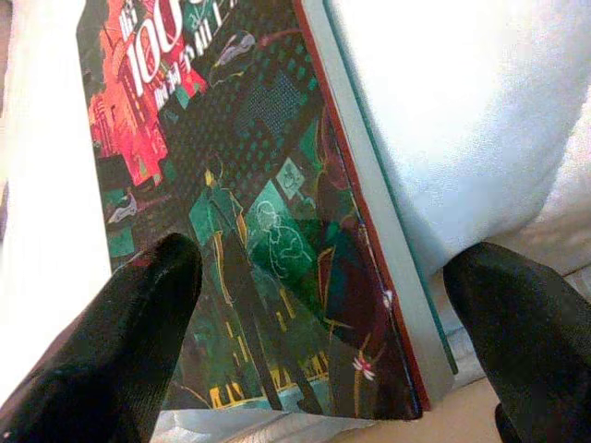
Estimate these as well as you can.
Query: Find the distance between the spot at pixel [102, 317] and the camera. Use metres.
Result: 0.064 m
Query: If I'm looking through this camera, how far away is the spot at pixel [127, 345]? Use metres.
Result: 0.062 m
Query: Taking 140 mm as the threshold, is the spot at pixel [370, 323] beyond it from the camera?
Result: No
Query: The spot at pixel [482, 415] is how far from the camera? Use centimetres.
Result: 10.8 cm
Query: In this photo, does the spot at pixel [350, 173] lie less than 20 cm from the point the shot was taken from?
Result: Yes
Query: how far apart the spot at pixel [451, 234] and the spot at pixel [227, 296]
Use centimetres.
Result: 7.4 cm
